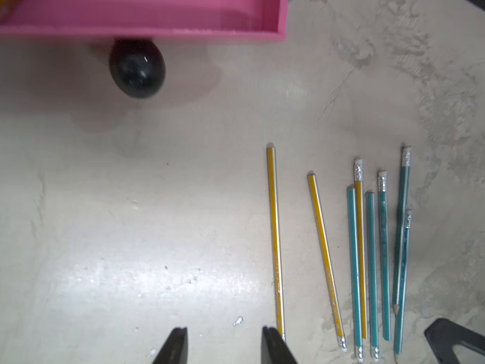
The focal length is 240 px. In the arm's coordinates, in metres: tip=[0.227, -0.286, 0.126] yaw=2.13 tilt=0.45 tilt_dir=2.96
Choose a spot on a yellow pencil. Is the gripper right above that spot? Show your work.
Yellow pencil: pixel (311, 175)
Where the gripper would land: (187, 251)
Offset right in the image ≈ 0.114 m
Offset up in the image ≈ 0.058 m
Image right, in the arm's axes = (cos(yaw), sin(yaw)) = (cos(2.13), sin(2.13)) = (-0.531, 0.848)
Image up, in the arm's axes = (-sin(yaw), cos(yaw)) = (-0.848, -0.531)
Move = offset right · image right + offset up · image up = 0.114 · (-0.531, 0.848) + 0.058 · (-0.848, -0.531) = (-0.110, 0.066) m
Target = tip + move = (0.227, -0.286) + (-0.110, 0.066) = (0.117, -0.220) m
Distance to move = √((-0.110)² + 0.066²) = 0.128 m
Lined up (within 0.02 m)? 0.128 ≥ 0.02, so no
